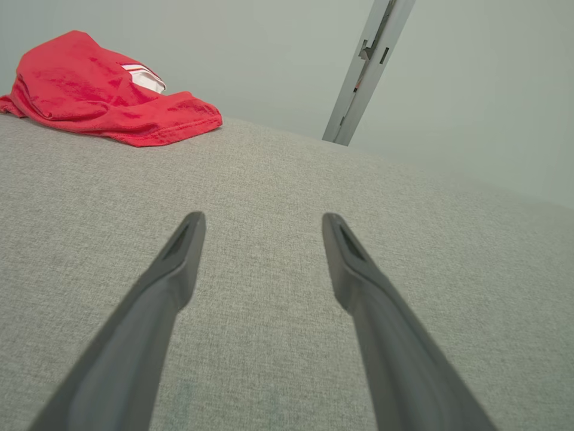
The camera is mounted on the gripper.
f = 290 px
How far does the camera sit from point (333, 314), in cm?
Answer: 21.1 cm
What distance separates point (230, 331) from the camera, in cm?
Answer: 18.0 cm
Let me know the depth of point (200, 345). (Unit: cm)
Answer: 16.9 cm
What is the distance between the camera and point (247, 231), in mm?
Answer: 244 mm
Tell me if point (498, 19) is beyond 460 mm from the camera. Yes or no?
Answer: yes
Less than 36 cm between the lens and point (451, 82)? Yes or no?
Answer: no
